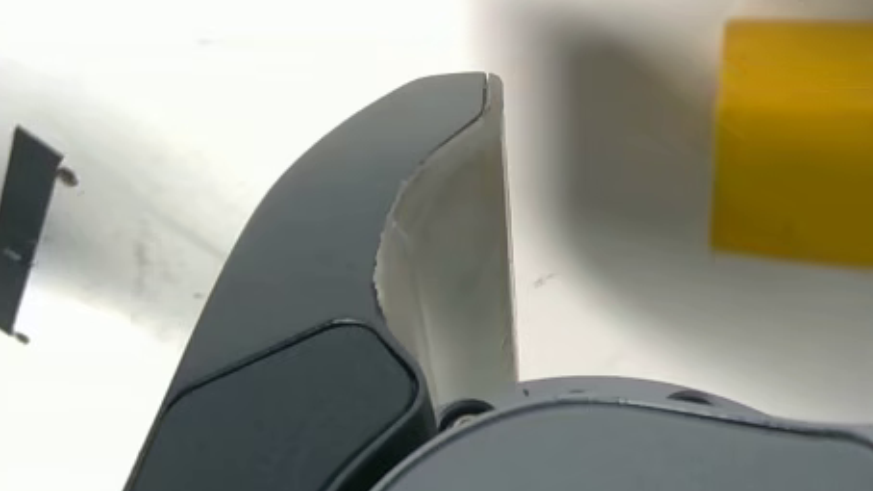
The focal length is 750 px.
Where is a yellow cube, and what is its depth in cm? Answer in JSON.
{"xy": [827, 120], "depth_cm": 14.6}
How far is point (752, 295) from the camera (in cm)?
22.5
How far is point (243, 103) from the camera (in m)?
0.24
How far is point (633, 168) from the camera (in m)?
0.21
